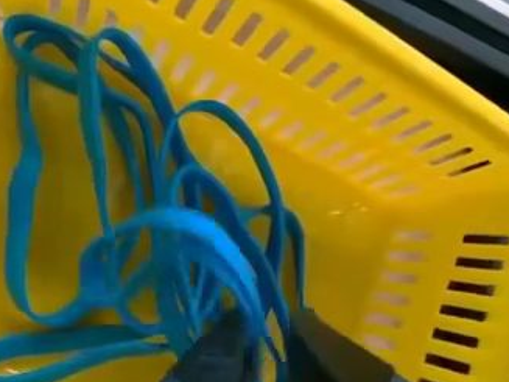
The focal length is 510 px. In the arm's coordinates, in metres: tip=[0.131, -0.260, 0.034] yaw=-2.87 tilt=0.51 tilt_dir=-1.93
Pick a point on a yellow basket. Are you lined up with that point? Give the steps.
Yellow basket: pixel (435, 195)
Going straight down, the gripper lands at: (221, 313)
Gap right in the picture ~ 0.063 m
Gap up in the picture ~ 0.034 m
Picture right, in the arm's axes = (cos(yaw), sin(yaw)) = (cos(-2.87), sin(-2.87)) = (-0.963, -0.268)
Picture up, in the arm's axes = (-sin(yaw), cos(yaw)) = (0.268, -0.963)
Move = gap right * picture right + gap up * picture up = 0.063 * (-0.963, -0.268) + 0.034 * (0.268, -0.963) = (-0.052, -0.050) m
New position = tip + move = (0.131, -0.260) + (-0.052, -0.050) = (0.079, -0.310) m
Distance to move = sqrt((-0.052)**2 + (-0.050)**2) = 0.072 m
Lined up (within 0.02 m)? 0.072 >= 0.02, so no
